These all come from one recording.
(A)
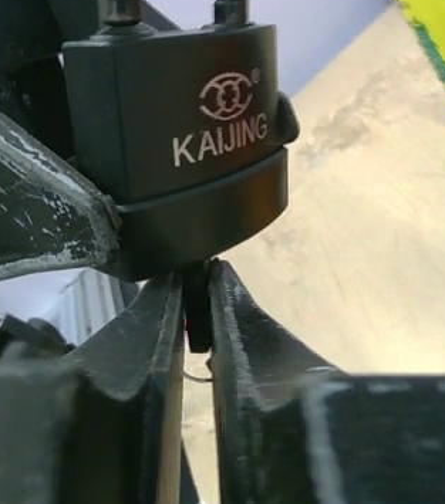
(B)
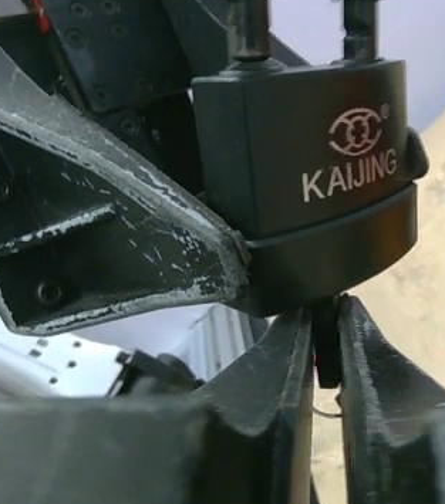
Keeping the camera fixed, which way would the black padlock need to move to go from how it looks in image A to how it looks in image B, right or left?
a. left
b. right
b
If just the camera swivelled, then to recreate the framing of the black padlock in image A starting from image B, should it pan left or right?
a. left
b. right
b
